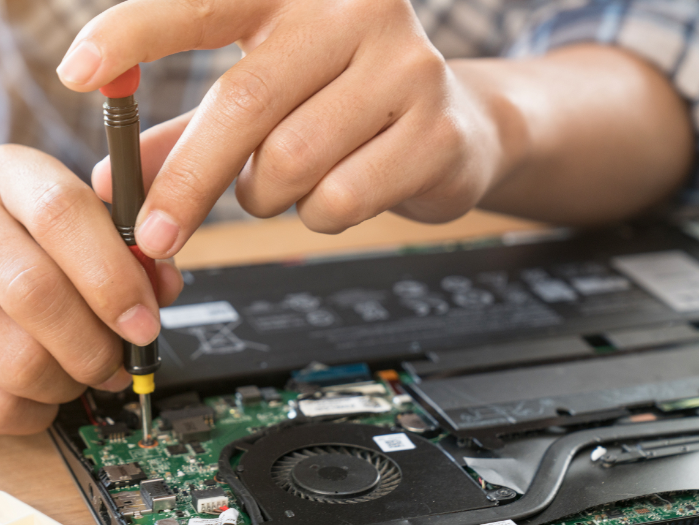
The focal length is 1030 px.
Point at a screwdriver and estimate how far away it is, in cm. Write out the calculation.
Position in the image: (126, 223)
Endpoints: (120, 76), (147, 448)
Apparent span = √((147 − 120)² + (448 − 76)²) = 373 px
Physical span ≈ 10.5 cm
Distance = focal length × physical span / apparent span = 1030 × 10.5 / 373 = 29.0 cm
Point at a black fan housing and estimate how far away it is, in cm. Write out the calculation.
Position in the image: (351, 479)
Endpoints: (239, 474), (485, 495)
Apparent span = √((485 − 239)² + (495 − 474)²) = 247 px
Physical span ≈ 7.1 cm
Distance = focal length × physical span / apparent span = 1030 × 7.1 / 247 = 29.6 cm
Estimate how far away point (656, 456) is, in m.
0.307
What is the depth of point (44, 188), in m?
0.305
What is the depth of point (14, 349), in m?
0.316
